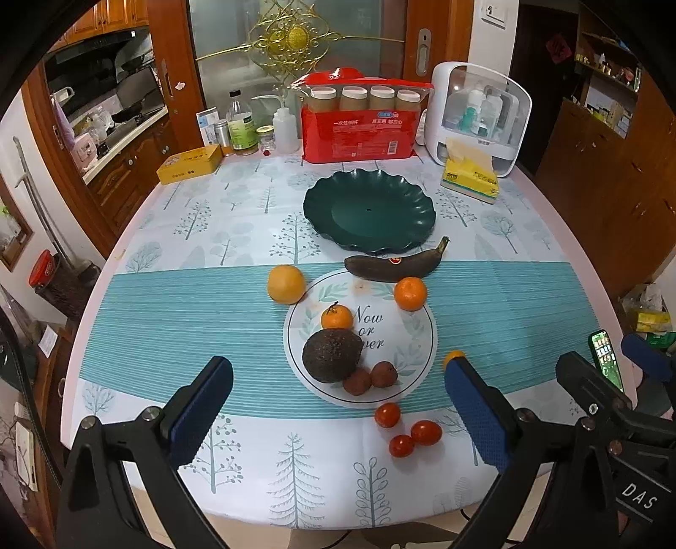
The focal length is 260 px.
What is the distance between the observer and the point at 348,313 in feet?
1.034

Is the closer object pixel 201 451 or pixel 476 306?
pixel 201 451

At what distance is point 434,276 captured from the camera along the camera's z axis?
0.383 metres

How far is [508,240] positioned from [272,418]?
511mm

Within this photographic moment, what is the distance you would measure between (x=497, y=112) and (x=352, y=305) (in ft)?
2.066

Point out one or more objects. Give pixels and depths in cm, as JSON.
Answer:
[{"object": "dark green scalloped plastic plate", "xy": [370, 210], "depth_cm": 46.2}, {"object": "dark brown rough-skinned avocado", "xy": [332, 356], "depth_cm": 26.0}, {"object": "round tabletop", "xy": [528, 304], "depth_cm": 34.8}, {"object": "larger yellow-orange citrus", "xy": [286, 284], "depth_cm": 32.6}, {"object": "flat white round mat", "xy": [416, 338], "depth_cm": 32.4}, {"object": "orange tangerine", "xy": [410, 292], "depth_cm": 32.6}]

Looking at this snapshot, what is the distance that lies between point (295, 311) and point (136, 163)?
167.8 cm

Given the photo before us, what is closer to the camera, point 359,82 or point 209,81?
point 359,82

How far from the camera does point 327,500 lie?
0.688 feet

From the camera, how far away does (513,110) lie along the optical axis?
0.416m

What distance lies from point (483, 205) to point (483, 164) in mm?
106

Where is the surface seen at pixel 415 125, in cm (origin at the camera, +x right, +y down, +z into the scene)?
(19.0, -39.0, 52.1)

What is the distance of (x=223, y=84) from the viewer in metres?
0.537

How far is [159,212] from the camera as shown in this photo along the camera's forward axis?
50.1 cm

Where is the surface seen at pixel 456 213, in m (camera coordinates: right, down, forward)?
(0.246, -0.149, 0.475)

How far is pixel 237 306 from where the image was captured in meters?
0.354

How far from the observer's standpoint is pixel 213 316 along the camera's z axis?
13.54 inches

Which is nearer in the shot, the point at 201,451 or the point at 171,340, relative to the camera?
the point at 201,451
